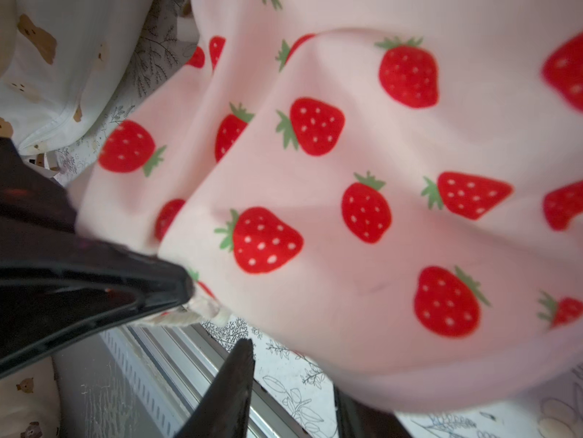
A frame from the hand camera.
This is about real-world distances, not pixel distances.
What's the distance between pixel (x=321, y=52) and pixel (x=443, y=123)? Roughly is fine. about 48 mm
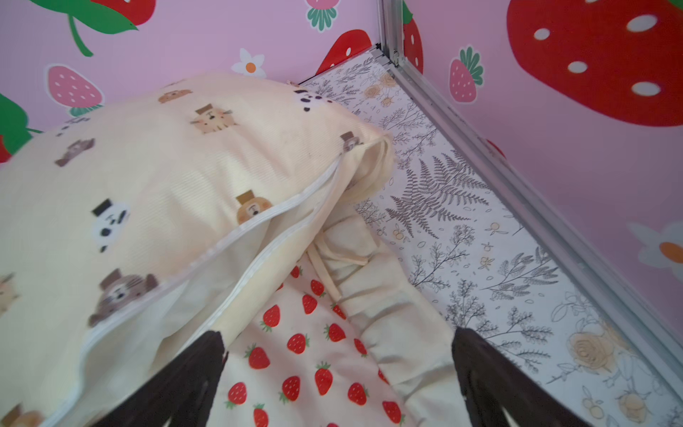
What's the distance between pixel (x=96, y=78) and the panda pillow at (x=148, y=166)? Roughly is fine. about 372 mm
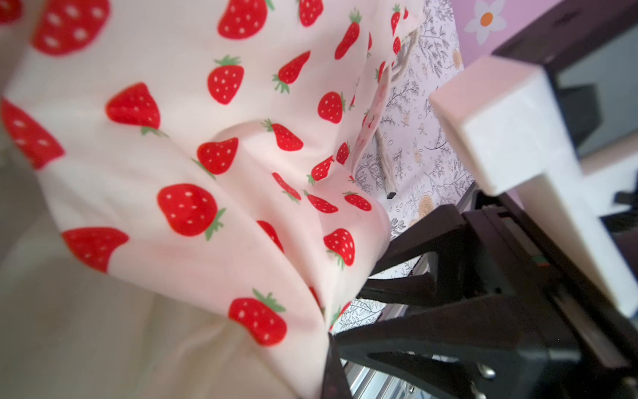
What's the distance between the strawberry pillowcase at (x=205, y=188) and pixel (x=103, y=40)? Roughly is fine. about 45 mm
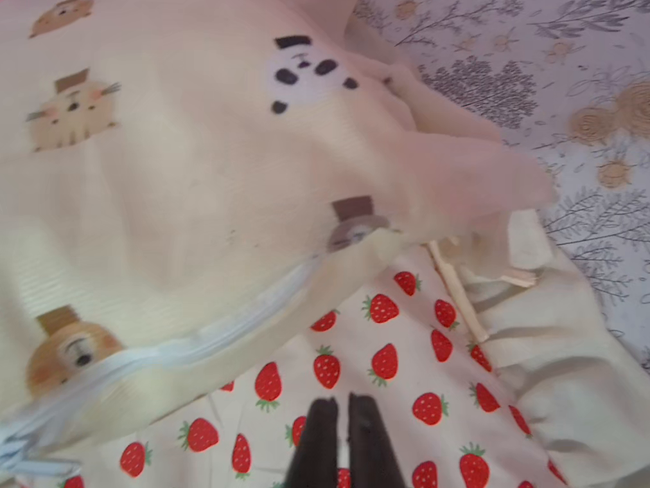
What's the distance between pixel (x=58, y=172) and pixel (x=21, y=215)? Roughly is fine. about 17 mm
